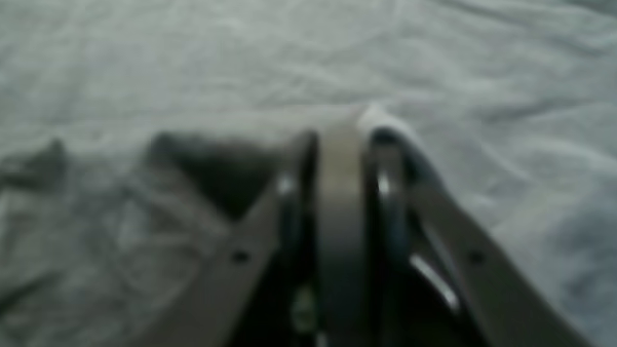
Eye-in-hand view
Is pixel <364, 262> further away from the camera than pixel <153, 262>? No.
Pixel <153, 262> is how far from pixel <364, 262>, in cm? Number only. 10.1
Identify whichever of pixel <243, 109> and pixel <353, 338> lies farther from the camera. pixel <243, 109>
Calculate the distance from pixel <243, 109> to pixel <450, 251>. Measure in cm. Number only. 13.2
